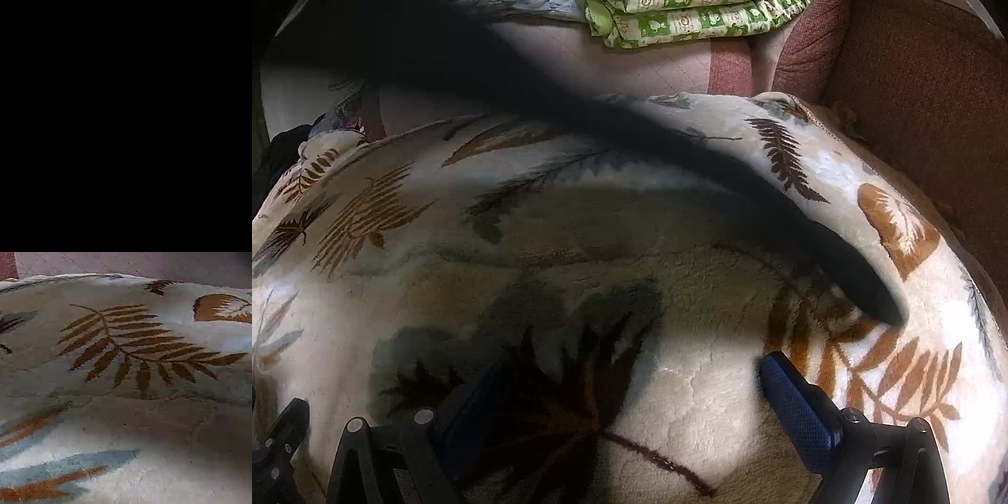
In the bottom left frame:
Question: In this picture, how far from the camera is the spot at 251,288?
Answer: 49.1 centimeters

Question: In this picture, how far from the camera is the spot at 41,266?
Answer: 49.5 centimeters

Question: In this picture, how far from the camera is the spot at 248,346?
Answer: 27.9 centimeters

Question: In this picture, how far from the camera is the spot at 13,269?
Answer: 49.8 centimeters

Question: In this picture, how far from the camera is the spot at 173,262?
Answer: 48.6 centimeters

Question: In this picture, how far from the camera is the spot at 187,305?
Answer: 36.3 centimeters

